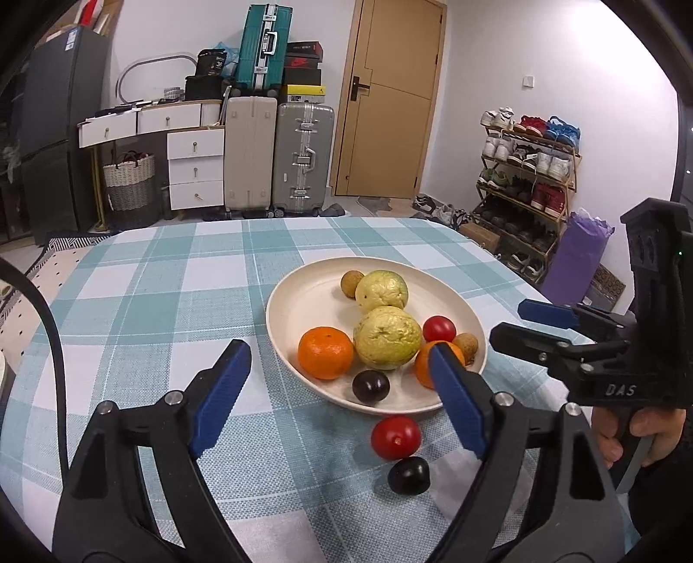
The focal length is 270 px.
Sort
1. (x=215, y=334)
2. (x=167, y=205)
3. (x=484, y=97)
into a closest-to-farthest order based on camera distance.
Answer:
(x=215, y=334) < (x=167, y=205) < (x=484, y=97)

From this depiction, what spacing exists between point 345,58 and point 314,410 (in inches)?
97.86

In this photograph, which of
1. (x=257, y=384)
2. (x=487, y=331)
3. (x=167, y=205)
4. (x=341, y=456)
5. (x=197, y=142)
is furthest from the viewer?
(x=167, y=205)

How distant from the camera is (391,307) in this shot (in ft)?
0.713

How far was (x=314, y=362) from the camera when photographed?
0.609ft

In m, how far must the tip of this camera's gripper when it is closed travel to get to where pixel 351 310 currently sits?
0.151

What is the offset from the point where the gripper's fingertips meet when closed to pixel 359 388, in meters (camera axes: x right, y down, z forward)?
(0.015, 0.049, 0.047)

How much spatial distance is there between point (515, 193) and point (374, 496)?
6.726 feet

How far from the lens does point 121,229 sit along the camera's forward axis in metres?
1.421

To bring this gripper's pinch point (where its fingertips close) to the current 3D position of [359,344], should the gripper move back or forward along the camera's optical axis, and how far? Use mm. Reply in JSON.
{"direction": "forward", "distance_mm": 68}

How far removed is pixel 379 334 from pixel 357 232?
31.1cm

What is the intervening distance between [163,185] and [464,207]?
258.6 centimetres

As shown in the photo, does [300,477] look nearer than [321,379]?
Yes

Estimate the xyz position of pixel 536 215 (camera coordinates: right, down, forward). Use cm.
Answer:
(147.6, -42.1, 155.6)

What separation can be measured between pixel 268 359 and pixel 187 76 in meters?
2.231

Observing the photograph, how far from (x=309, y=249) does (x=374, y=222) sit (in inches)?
7.72

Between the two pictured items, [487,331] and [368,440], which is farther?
[487,331]

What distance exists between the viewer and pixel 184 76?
1.357 metres

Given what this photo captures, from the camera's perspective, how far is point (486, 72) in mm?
1665

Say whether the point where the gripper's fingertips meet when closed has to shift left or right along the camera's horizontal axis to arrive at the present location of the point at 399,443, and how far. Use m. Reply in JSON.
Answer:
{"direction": "right", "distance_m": 0.038}

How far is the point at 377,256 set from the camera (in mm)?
410

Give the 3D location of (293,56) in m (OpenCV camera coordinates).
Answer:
(-0.350, -1.645, 1.526)

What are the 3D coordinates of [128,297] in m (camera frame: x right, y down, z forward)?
(-0.241, 0.030, 0.234)

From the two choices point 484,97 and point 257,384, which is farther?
point 484,97

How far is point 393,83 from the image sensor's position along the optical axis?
6.580 feet

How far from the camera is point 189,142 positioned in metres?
1.354

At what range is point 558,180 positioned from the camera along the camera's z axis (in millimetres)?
1194
